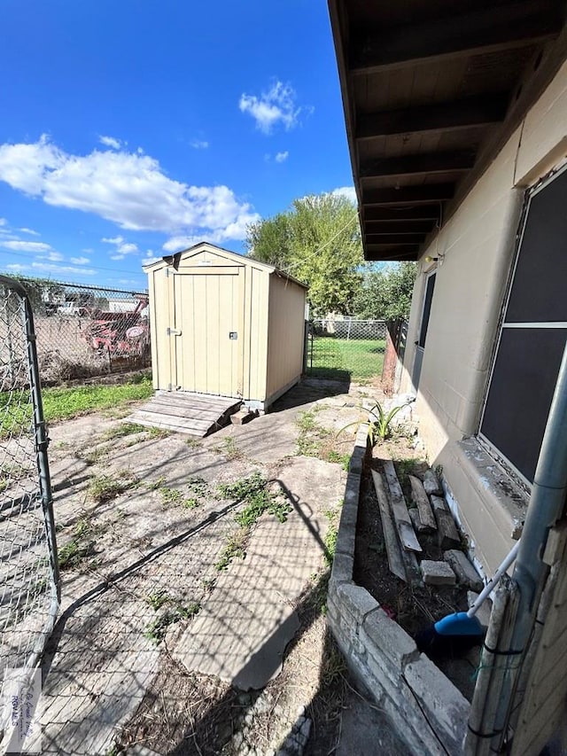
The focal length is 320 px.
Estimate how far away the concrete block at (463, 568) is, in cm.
192.5
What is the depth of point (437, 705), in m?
1.140
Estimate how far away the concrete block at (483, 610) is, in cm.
156.7
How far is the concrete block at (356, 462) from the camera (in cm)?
318.6
